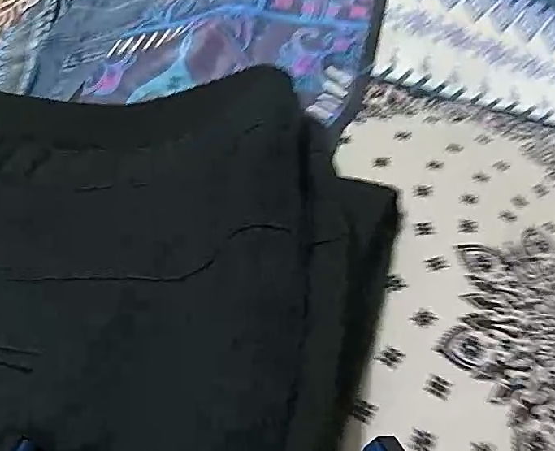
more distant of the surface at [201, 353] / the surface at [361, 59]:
surface at [361, 59]
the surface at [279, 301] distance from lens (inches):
4.9
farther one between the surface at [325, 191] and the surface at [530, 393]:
surface at [325, 191]
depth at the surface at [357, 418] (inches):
4.9
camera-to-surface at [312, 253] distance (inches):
5.4
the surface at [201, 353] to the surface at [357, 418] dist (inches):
1.8
